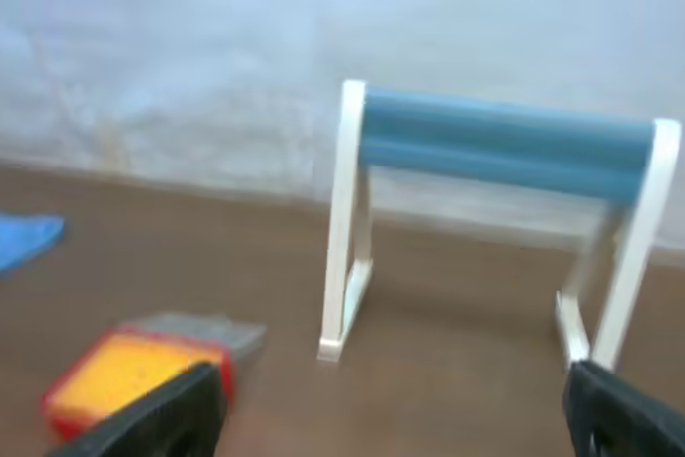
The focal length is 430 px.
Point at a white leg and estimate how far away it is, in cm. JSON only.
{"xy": [345, 181], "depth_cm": 42.0}
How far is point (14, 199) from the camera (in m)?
0.705
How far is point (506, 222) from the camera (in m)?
0.749
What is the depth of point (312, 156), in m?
0.739
